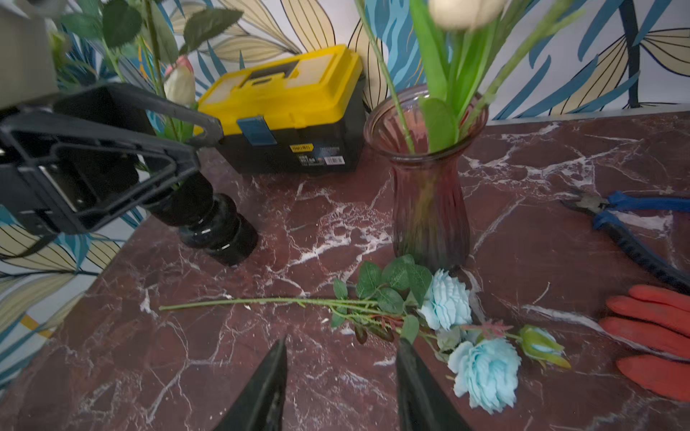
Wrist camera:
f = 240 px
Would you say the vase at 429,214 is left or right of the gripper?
right

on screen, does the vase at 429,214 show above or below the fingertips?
Above.

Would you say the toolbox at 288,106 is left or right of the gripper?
left

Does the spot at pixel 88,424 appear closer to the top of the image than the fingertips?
No.

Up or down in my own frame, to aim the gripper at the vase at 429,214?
down

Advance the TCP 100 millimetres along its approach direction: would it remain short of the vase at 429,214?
Yes.

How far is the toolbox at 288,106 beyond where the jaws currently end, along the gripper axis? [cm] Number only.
38.5

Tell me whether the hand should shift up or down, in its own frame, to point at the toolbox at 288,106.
up

